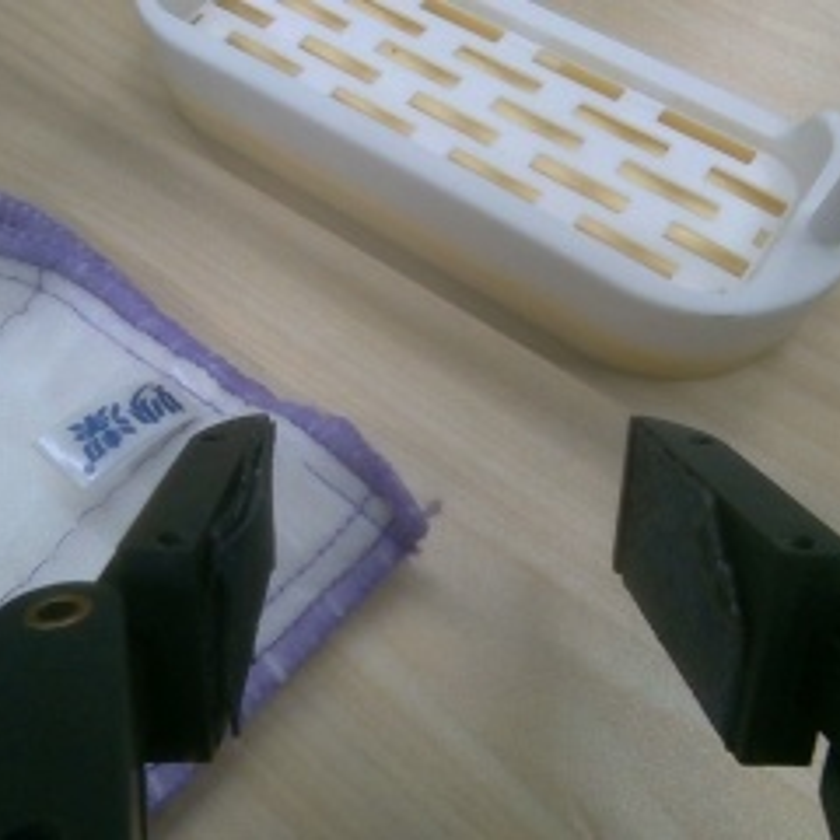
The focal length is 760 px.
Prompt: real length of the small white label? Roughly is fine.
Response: The overall length of the small white label works out to 1 inch.

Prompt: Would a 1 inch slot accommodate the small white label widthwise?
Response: yes

